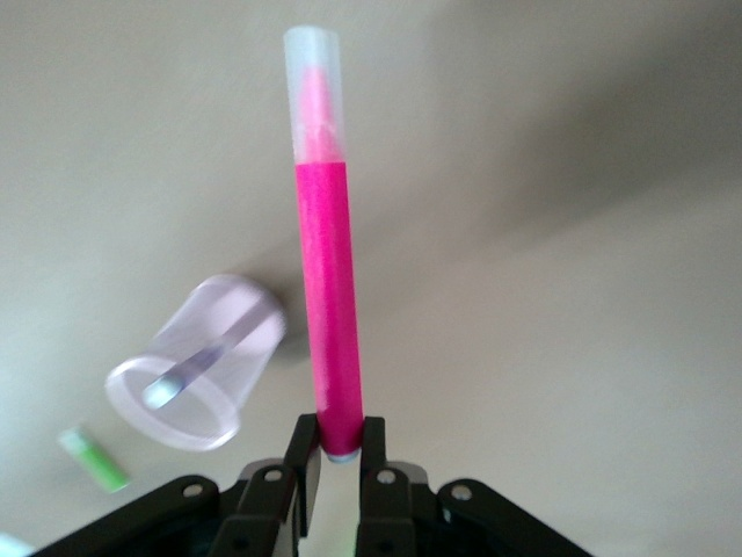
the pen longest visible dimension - 13 centimetres.
